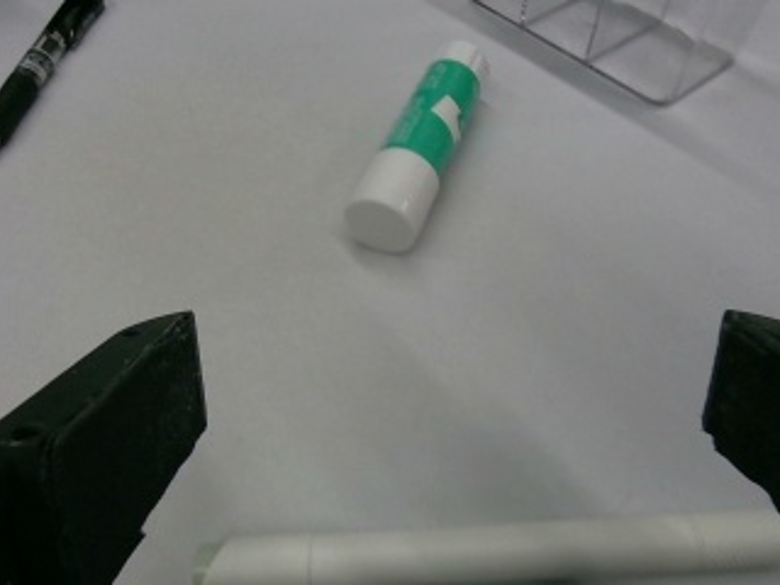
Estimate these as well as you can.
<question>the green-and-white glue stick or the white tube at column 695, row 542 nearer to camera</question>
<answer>I'd say the white tube.</answer>
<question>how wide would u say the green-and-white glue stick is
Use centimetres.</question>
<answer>My estimate is 2 centimetres.</answer>
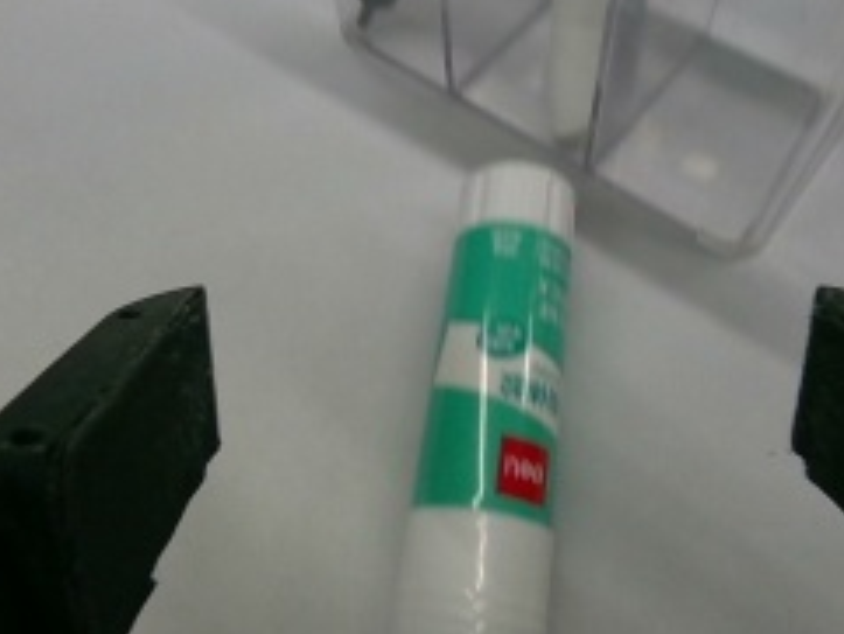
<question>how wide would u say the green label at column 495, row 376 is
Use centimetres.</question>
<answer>My estimate is 2 centimetres.</answer>
